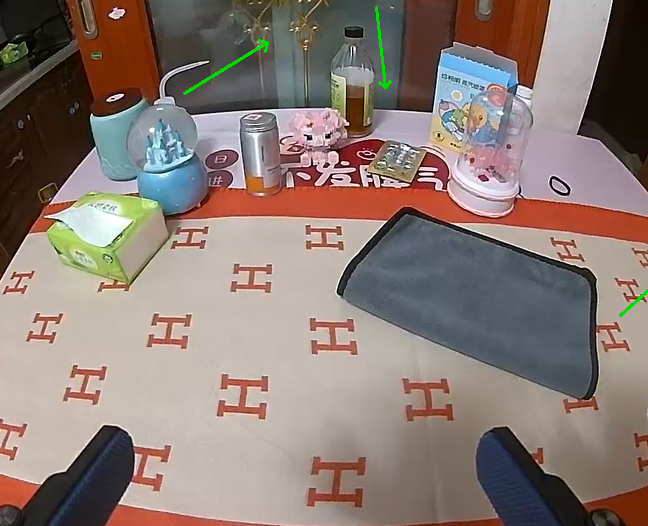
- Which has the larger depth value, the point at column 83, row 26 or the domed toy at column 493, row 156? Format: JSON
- {"value": "point at column 83, row 26"}
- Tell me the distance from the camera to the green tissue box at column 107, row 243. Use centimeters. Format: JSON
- {"value_cm": 42.4}
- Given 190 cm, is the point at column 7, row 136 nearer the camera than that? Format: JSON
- {"value": true}
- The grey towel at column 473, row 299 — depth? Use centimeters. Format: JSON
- {"value_cm": 43.5}
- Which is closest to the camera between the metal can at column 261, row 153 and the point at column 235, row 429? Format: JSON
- {"value": "point at column 235, row 429"}
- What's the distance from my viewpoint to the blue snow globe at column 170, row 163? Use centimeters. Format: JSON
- {"value_cm": 51.5}
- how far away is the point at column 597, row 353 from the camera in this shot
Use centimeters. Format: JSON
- {"value_cm": 39.7}
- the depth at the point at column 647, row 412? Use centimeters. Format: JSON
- {"value_cm": 33.9}
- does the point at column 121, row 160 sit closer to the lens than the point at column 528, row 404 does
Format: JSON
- {"value": false}
